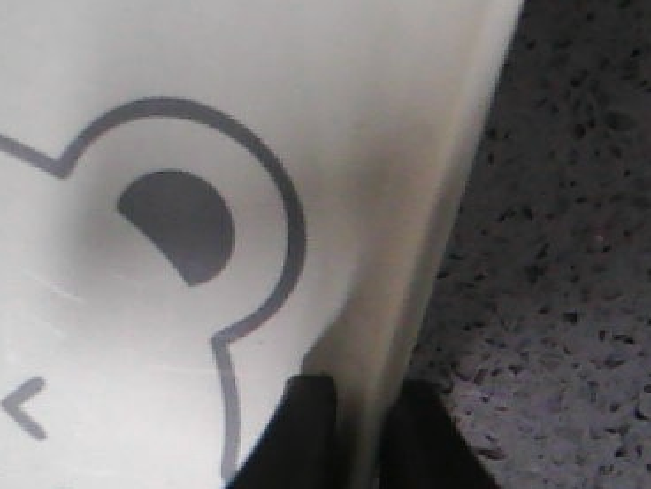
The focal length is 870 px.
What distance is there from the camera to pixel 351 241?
0.119m

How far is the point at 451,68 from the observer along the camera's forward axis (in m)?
0.107

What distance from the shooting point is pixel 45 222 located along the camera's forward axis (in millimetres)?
126

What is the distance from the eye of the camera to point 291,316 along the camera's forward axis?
128 mm

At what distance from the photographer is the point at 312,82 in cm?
10.9

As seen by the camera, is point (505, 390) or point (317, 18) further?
point (505, 390)

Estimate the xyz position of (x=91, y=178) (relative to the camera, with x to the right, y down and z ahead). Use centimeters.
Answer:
(-3.2, -0.9, 12.0)

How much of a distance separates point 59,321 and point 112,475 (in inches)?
1.02

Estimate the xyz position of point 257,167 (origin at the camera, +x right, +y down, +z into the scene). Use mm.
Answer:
(-9, -10, 116)

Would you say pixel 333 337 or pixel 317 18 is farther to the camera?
pixel 333 337

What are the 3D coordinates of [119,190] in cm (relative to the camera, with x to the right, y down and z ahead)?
(-2.8, -0.7, 12.1)

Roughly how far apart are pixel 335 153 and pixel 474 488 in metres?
0.046

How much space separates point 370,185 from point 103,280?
4.3 centimetres

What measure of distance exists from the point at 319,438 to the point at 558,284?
45 mm

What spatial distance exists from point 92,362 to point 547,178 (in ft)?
0.236

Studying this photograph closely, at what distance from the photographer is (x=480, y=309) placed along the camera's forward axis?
0.130m

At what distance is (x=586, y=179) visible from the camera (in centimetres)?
11.8

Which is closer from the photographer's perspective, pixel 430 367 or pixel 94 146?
pixel 94 146

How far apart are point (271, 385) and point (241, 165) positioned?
0.035 m

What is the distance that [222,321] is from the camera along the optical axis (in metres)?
0.129

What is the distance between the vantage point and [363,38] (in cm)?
10.6
